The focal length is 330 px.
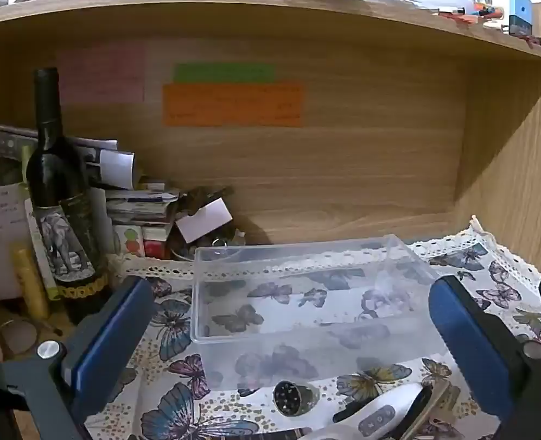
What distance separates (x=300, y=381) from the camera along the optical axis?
0.292 m

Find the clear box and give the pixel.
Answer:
(307, 295)

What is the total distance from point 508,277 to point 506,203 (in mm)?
121

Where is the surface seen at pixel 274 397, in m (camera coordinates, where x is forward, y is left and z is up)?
(0.274, -0.001, -0.162)

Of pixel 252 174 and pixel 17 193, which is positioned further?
pixel 252 174

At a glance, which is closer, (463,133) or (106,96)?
(106,96)

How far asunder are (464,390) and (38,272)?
1.606ft

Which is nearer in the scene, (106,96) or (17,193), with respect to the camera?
(17,193)

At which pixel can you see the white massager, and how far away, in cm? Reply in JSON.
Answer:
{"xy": [345, 436], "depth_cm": 20.5}

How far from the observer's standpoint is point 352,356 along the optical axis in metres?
0.288

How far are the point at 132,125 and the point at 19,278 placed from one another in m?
0.270

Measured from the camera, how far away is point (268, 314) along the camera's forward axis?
0.391 meters

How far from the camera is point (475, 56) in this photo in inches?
16.02

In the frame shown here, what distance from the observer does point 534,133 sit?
37.0 cm

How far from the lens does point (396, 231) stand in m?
0.593

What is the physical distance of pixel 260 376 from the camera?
27.8 centimetres

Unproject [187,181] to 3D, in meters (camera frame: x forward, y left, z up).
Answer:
(0.494, 0.126, 0.056)

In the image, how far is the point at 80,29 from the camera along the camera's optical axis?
286mm

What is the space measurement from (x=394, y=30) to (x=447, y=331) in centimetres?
32.0
